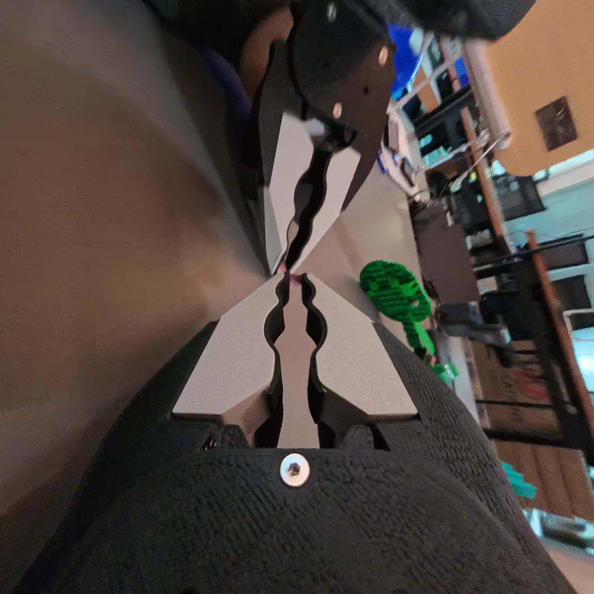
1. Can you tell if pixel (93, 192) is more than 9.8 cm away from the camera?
yes
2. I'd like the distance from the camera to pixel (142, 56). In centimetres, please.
16.6 cm
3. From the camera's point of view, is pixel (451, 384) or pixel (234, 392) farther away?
pixel (451, 384)
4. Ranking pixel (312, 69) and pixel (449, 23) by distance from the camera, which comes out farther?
pixel (312, 69)
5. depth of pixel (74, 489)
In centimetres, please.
10.1 cm
